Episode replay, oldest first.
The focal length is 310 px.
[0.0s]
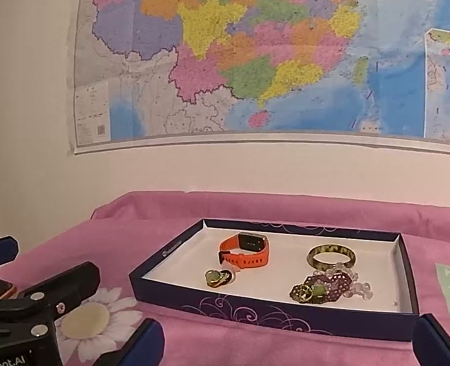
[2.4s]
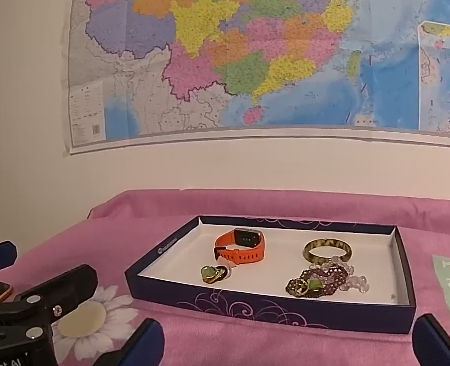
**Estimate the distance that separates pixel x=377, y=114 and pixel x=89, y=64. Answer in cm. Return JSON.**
{"value_cm": 63.9}

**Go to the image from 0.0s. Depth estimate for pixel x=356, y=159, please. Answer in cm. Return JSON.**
{"value_cm": 46.9}

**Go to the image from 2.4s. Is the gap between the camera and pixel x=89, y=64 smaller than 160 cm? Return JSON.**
{"value": true}

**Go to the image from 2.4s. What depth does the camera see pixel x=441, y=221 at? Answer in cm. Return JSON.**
{"value_cm": 39.8}

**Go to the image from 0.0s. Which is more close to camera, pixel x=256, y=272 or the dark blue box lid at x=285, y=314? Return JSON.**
{"value": "dark blue box lid at x=285, y=314"}

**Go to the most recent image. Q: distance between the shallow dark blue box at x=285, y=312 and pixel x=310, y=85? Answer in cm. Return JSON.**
{"value_cm": 36.7}

